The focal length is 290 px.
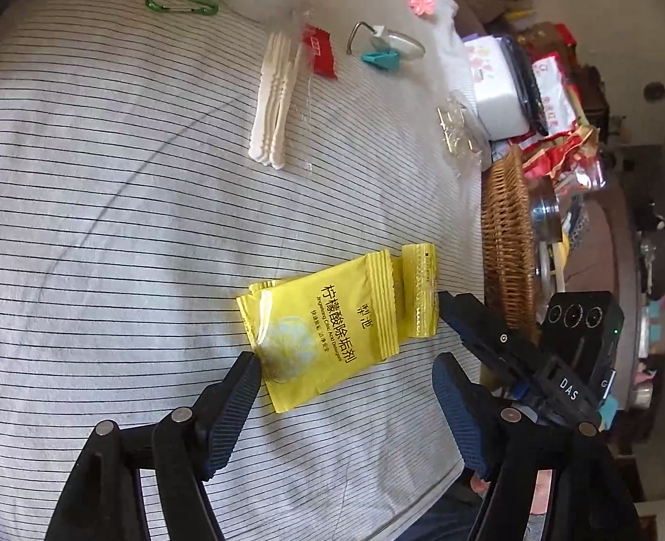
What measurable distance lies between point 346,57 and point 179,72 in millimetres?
136

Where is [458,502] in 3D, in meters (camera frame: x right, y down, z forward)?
(0.164, 0.306, 0.264)

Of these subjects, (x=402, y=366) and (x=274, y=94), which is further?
(x=402, y=366)

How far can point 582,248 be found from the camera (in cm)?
112.7

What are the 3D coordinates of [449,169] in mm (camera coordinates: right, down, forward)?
(125, -111, 283)

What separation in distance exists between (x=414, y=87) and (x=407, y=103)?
0.04 metres

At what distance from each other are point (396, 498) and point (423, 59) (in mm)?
476

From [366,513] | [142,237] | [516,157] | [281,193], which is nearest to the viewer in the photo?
[142,237]

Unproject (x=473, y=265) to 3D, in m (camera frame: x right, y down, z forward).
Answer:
(0.168, -0.007, 0.318)

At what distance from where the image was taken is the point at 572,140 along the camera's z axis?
29.7cm

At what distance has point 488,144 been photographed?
0.992 ft

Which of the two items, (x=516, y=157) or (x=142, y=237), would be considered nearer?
(x=142, y=237)

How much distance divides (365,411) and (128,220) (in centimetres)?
16.6

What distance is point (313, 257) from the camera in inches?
5.74

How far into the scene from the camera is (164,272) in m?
0.09

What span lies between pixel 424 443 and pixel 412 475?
0.03 metres

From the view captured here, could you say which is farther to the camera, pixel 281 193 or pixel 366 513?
pixel 366 513

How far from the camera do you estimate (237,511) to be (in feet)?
0.32

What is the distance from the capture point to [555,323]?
7.96 inches

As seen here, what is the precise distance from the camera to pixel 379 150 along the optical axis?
195 mm

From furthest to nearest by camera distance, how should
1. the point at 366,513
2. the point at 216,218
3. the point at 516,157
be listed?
the point at 516,157 → the point at 366,513 → the point at 216,218

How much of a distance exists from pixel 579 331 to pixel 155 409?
0.28 m

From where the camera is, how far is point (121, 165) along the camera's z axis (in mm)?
81
